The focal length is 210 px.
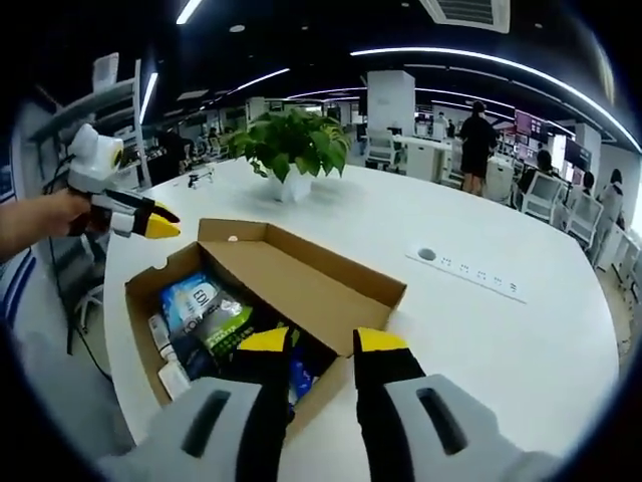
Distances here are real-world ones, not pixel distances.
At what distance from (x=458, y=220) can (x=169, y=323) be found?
726 mm

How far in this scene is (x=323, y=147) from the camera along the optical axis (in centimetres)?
53.5

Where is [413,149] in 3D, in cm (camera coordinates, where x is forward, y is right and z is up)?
(262.1, 131.3, 125.8)

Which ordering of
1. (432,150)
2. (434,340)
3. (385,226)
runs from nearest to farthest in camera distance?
1. (434,340)
2. (385,226)
3. (432,150)

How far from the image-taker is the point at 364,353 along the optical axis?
7.5 centimetres

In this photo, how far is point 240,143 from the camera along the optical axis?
0.55 metres

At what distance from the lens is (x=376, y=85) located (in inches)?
171.78

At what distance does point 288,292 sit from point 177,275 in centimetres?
20.5

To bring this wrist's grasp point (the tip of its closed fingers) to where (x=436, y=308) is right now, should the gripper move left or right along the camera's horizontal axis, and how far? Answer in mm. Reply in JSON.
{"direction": "right", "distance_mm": 171}

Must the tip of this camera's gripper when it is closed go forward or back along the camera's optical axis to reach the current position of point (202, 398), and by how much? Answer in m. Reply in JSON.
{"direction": "back", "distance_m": 0.080}

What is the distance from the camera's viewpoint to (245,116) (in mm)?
5616

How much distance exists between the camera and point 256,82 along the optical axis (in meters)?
4.83

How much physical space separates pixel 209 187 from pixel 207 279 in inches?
30.35

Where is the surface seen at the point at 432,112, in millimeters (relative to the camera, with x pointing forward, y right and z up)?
(4789, 3267, 3655)

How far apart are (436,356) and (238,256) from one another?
0.32 metres

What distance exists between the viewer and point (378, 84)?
4.32 metres

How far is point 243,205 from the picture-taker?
670 millimetres

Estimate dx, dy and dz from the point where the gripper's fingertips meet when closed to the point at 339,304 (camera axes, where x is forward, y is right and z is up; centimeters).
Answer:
(12.4, 1.1, -2.8)

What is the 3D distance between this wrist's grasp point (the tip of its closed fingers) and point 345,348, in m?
0.05

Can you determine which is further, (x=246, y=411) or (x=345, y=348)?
(x=345, y=348)

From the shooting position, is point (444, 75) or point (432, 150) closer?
point (432, 150)

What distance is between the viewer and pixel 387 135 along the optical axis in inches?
111.84

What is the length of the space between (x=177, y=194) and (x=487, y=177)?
10.273 feet

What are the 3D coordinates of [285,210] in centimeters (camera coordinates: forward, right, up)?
(61.6, -10.7, 8.0)

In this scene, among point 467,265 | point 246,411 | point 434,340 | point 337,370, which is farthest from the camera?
point 467,265

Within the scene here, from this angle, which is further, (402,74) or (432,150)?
(402,74)

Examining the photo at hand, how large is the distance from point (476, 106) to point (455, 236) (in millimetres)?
2466
